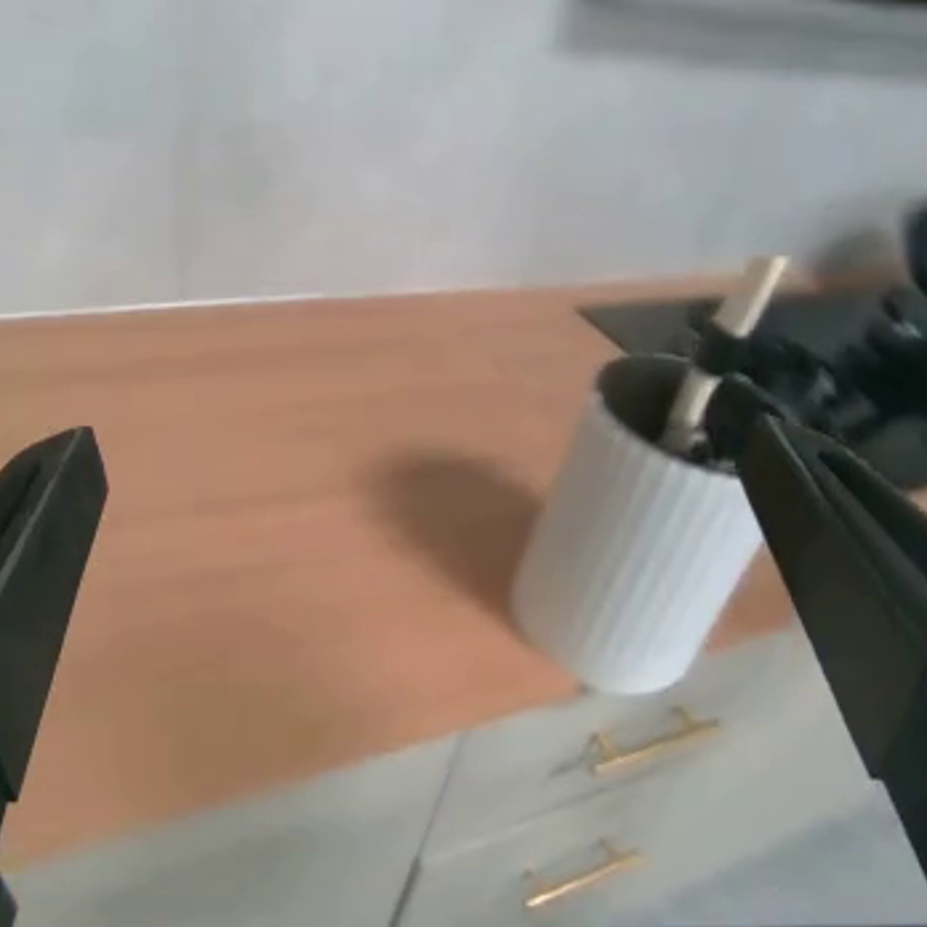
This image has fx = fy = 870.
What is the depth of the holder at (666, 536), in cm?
56.7
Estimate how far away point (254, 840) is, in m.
0.589
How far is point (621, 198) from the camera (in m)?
1.143
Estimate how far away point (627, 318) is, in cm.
113.4
